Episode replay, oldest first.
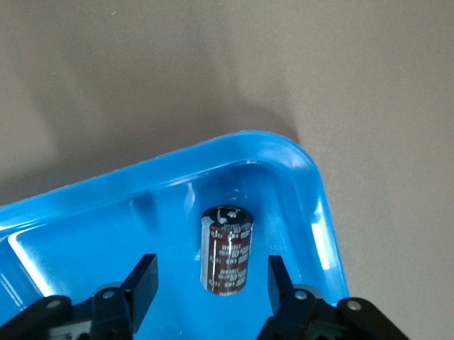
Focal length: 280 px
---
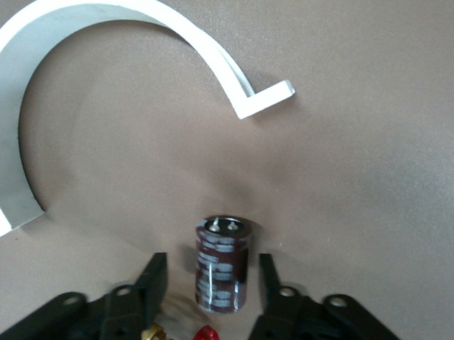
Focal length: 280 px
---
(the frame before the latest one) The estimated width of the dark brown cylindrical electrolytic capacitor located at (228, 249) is 2.7 cm.
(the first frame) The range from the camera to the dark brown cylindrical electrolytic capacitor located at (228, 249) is 15.2 cm.
